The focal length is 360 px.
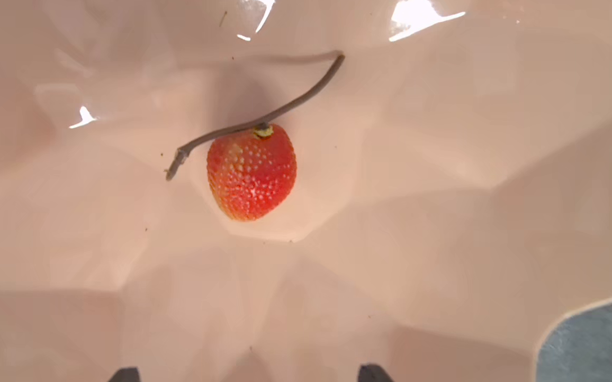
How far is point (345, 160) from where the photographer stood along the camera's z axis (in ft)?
0.59

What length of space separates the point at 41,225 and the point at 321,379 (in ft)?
0.44

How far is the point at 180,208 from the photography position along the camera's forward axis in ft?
0.53

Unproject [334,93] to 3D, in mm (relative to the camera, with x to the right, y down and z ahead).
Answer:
(12, -42, 171)

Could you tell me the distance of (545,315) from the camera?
154mm

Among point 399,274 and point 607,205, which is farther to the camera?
point 399,274

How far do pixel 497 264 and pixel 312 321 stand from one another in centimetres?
8.1

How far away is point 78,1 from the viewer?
0.365 feet

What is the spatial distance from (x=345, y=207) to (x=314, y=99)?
2.04 inches

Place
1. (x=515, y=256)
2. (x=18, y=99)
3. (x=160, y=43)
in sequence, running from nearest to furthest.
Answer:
(x=18, y=99) < (x=160, y=43) < (x=515, y=256)

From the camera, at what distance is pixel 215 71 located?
0.15 meters

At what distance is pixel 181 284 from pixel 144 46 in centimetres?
9.9

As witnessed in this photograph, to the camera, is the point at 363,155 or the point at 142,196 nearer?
the point at 142,196

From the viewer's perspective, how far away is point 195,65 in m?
0.15

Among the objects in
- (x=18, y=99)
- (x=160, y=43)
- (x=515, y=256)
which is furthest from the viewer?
(x=515, y=256)

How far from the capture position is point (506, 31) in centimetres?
14.6

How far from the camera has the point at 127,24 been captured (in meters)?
0.13

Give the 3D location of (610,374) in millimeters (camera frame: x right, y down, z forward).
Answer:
(168, 97, 238)

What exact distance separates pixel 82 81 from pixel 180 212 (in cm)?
6.7

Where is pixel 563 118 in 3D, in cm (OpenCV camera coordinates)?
(9.0, -2.4, 14.8)

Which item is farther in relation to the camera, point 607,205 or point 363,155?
point 363,155

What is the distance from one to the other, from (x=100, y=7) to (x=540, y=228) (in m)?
0.18

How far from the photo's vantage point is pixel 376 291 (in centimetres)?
17.8
